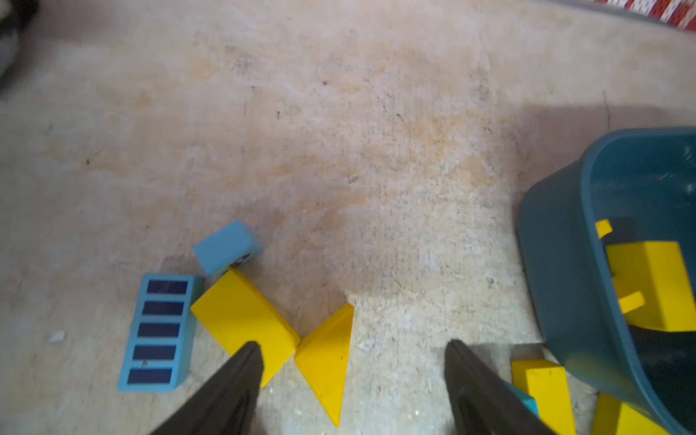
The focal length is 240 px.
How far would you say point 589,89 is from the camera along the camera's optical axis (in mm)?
248

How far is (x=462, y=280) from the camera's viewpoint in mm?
184

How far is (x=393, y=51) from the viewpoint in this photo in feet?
0.73

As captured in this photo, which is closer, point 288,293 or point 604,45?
point 288,293

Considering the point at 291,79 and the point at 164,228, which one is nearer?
the point at 164,228

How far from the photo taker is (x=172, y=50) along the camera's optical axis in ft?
0.63

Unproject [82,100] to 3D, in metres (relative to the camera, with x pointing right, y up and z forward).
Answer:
(-0.191, 0.076, 0.173)

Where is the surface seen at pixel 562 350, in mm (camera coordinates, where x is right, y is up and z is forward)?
(136, -82, 157)

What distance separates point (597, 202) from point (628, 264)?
5.4 cm

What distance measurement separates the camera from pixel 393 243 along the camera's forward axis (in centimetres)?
18.3

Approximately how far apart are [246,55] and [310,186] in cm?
11.7

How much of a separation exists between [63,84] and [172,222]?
0.12 meters

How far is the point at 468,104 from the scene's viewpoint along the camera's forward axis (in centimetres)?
22.2

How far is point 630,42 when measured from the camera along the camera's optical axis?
0.27 m

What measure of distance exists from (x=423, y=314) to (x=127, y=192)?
0.22 metres

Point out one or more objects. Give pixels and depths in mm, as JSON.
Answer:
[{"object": "yellow brick", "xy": [241, 319], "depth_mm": 144}, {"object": "yellow wedge", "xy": [325, 361], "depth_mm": 135}, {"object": "striped blue block", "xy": [158, 331], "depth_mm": 137}]

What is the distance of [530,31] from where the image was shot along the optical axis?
0.25 m
